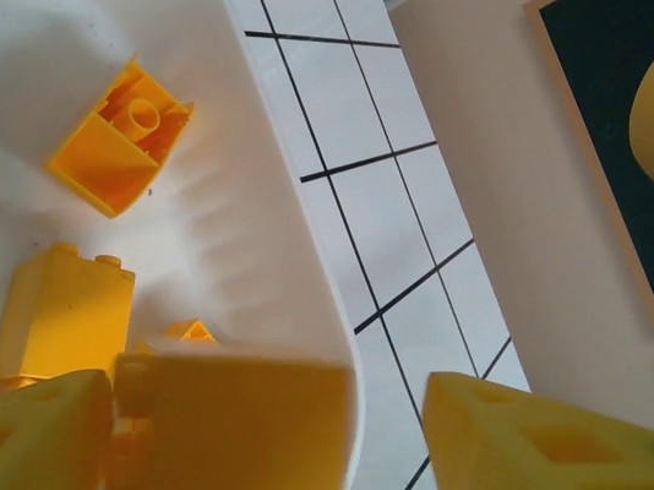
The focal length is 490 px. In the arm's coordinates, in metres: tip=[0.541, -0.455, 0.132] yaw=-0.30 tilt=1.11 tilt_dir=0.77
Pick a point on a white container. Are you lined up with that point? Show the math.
White container: at (5, 25)
Spot straight below the gripper: (253, 396)
Error right in the image ≈ -0.047 m
Error up in the image ≈ 0.142 m
Image right, in the arm's axes = (cos(yaw), sin(yaw)) = (cos(-0.30), sin(-0.30)) = (0.955, -0.296)
Image up, in the arm's axes = (-sin(yaw), cos(yaw)) = (0.296, 0.955)
Move = error right × image right + error up × image up = -0.047 × (0.955, -0.296) + 0.142 × (0.296, 0.955) = (-0.003, 0.150) m
New position = tip + move = (0.541, -0.455) + (-0.003, 0.150) = (0.538, -0.305) m
Length of the move = √((-0.003)² + 0.150²) = 0.150 m
Lined up (within 0.02 m)? 0.150 ≥ 0.02, so no
